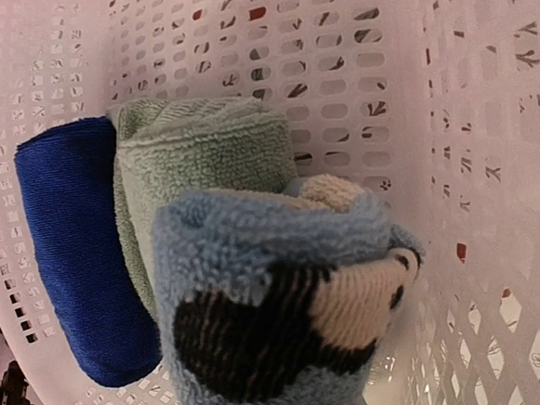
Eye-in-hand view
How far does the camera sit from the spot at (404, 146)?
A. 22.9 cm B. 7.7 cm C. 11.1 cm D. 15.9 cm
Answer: C.
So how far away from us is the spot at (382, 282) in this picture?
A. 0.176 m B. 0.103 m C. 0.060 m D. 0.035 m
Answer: C.
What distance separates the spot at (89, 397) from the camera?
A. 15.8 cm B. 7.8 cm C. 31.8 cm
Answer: A.
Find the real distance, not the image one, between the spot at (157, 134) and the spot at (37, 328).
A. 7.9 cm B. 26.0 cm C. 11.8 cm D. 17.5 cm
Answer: D.
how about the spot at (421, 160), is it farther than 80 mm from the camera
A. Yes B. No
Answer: A.
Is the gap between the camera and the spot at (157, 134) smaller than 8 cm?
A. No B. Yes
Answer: A.
